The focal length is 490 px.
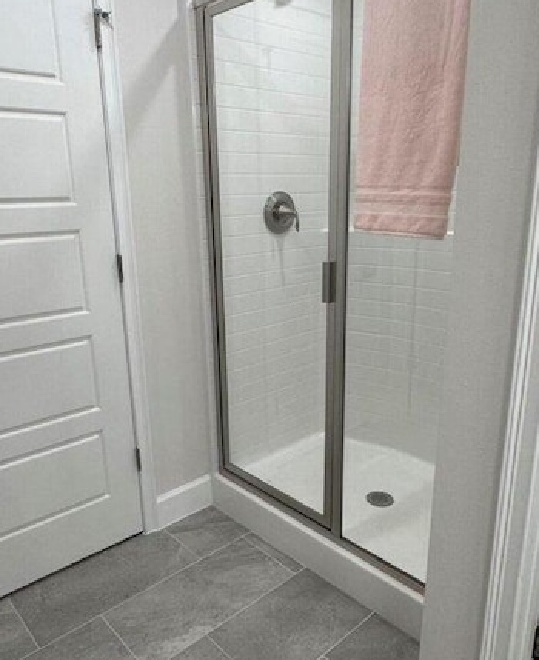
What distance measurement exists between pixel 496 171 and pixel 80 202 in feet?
4.30

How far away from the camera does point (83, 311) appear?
1734 mm

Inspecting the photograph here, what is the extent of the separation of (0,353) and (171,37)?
127 centimetres

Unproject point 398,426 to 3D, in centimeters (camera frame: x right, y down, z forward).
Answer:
(63, 46, 249)

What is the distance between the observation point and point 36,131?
150cm

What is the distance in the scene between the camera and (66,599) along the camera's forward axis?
5.86ft

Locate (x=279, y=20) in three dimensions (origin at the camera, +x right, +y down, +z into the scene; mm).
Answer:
(37, -1178, 1766)

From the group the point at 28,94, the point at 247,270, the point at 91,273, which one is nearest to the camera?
the point at 28,94

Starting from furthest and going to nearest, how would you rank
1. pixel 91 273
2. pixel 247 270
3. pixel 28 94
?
pixel 247 270 → pixel 91 273 → pixel 28 94

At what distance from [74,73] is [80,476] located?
1428 mm

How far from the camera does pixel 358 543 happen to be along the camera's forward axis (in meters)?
1.78

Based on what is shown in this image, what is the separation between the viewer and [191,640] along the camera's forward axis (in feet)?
5.30

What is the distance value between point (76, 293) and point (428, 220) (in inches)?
47.1

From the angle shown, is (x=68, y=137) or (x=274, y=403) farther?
(x=274, y=403)

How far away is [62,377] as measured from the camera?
1745mm

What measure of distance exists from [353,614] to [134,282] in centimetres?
136

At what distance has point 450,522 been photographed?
1.13m

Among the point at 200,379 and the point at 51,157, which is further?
the point at 200,379

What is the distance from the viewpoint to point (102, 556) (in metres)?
1.98

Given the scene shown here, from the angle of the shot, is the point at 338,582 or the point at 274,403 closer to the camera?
the point at 338,582

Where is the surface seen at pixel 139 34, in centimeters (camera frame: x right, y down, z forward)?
(-46, -105, 164)

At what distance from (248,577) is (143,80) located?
184cm

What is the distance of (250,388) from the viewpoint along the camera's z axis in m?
2.26
